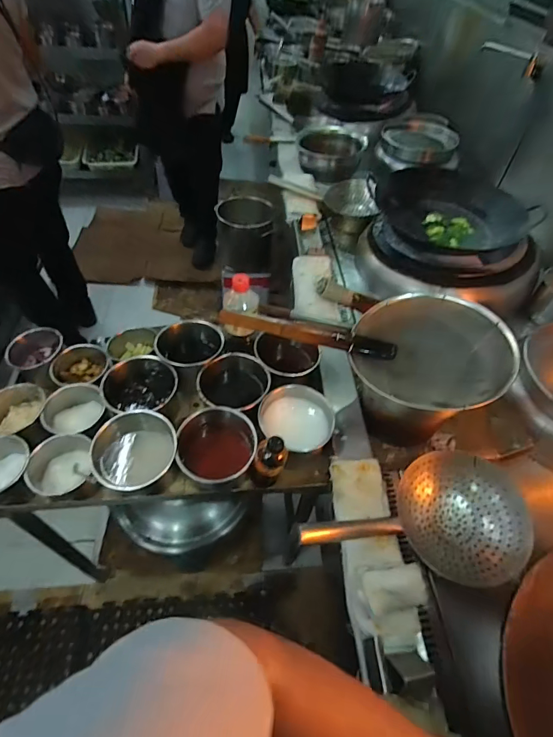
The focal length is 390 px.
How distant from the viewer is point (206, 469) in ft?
2.875

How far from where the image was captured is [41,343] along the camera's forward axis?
37.51 inches

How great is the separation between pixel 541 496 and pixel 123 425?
0.922 m

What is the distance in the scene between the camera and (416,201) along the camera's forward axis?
49.18 inches

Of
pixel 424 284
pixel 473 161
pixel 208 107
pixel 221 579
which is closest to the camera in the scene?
pixel 424 284

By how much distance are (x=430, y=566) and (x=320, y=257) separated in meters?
0.852

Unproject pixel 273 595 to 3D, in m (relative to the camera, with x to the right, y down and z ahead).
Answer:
(-0.010, 0.749, 1.299)

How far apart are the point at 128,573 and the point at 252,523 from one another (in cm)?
42.0

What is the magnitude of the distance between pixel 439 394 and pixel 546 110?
4.095 ft

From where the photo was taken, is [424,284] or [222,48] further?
[222,48]

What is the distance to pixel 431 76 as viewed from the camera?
72.87 inches

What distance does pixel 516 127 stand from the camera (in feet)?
4.746

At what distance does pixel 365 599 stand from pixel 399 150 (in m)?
1.794

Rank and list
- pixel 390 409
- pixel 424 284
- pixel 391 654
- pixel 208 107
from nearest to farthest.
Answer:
pixel 391 654 → pixel 390 409 → pixel 424 284 → pixel 208 107

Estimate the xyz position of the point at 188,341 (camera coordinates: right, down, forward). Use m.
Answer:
(-0.208, -0.064, 0.931)

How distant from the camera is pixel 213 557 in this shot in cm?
132.5

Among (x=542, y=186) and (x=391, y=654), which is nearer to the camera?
(x=391, y=654)

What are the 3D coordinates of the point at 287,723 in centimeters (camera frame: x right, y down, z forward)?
(0.9, 28.3, 31.4)

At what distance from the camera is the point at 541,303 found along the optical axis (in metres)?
1.113

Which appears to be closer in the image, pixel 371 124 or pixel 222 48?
pixel 222 48

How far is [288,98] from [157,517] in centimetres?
221.2

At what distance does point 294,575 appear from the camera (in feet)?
4.257

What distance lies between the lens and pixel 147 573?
50.26 inches
